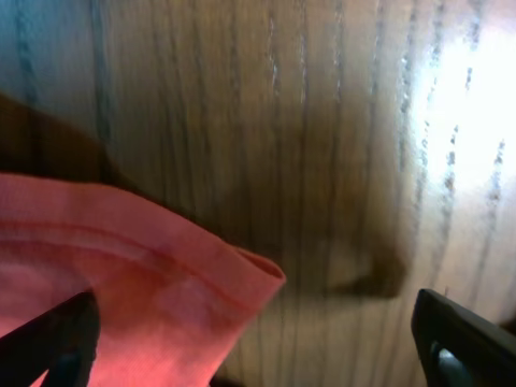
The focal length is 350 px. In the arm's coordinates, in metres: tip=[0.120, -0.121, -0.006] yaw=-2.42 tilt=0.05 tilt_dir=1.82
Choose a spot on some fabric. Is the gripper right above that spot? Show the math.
Fabric: pixel (25, 240)
Going straight down, the gripper lands at: (252, 302)
Gap right in the image: about -0.059 m
Gap up in the image: about 0.022 m
Image right, in the arm's axes = (cos(yaw), sin(yaw)) = (cos(-2.42), sin(-2.42)) = (-0.751, -0.661)
Image up, in the arm's axes = (-sin(yaw), cos(yaw)) = (0.661, -0.751)
Move = gap right * image right + gap up * image up = -0.059 * (-0.751, -0.661) + 0.022 * (0.661, -0.751) = (0.059, 0.022) m
New position = tip + move = (0.120, -0.121) + (0.059, 0.022) = (0.179, -0.099) m
Distance to move = sqrt(0.059^2 + 0.022^2) = 0.063 m
Lined up (within 0.02 m)? 0.063 >= 0.02, so no
